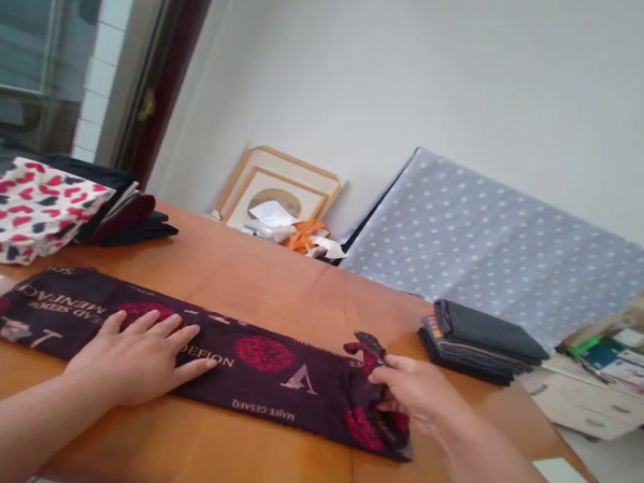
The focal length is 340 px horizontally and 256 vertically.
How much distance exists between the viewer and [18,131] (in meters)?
1.51

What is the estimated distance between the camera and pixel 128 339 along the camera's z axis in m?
0.35

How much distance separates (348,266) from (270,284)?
2.889 ft

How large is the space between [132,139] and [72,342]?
4.074 ft

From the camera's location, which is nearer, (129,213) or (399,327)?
(129,213)

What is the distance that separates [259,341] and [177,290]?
0.19 meters

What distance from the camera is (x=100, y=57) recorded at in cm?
123.3

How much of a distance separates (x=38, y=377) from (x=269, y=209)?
1.33 metres

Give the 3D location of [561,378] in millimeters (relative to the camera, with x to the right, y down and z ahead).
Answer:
(1199, 926, 1686)

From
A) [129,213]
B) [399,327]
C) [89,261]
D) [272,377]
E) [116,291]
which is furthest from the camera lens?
[399,327]

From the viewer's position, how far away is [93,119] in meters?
1.34

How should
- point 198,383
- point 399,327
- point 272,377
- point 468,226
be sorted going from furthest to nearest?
point 468,226 > point 399,327 > point 272,377 > point 198,383

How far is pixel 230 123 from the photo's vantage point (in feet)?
5.22

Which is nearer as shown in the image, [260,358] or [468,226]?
[260,358]

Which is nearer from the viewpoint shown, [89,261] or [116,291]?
[116,291]

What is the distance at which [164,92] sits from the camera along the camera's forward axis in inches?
50.46

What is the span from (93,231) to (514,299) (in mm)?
1767

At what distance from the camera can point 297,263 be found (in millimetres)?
887

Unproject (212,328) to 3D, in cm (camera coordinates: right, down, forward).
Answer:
(-15.9, 16.9, 47.0)

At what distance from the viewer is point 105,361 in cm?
30.4

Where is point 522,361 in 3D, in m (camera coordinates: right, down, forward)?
(0.395, 0.319, 0.664)

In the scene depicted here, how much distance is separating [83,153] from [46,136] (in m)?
0.29

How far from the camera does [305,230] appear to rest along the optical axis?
1.53 meters
